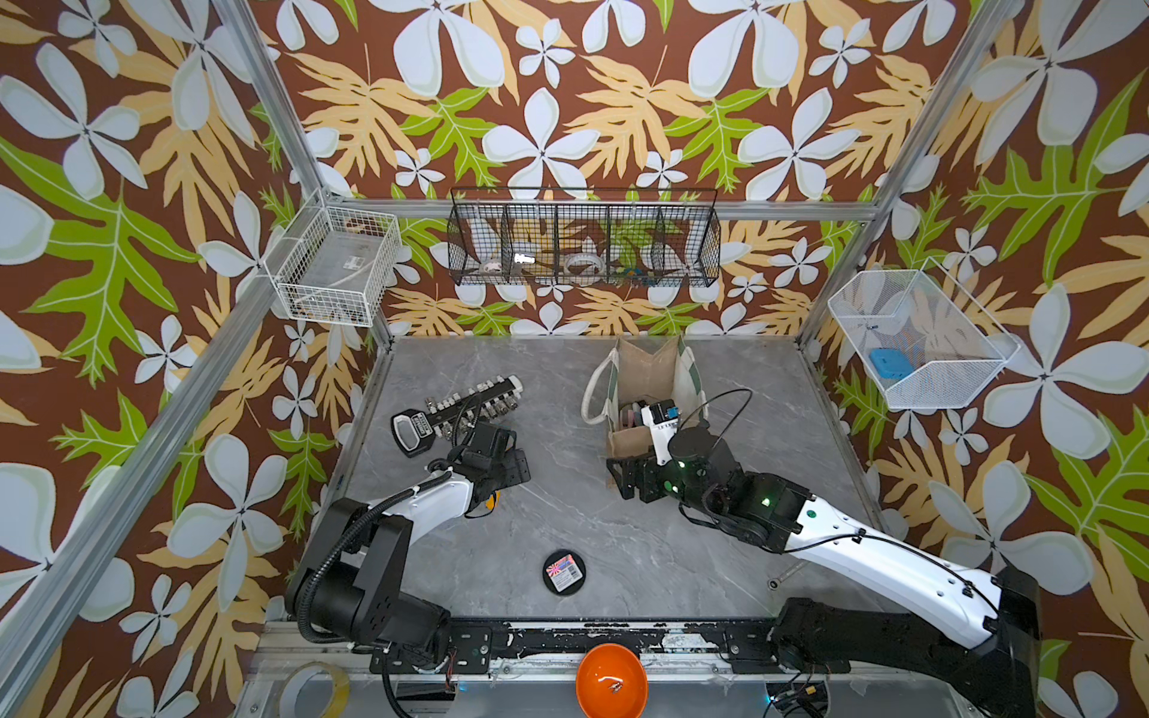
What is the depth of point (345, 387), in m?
1.068
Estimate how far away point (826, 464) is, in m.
0.990
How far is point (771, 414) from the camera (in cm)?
107.3
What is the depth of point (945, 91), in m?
0.772
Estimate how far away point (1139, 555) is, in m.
0.512
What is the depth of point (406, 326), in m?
1.233
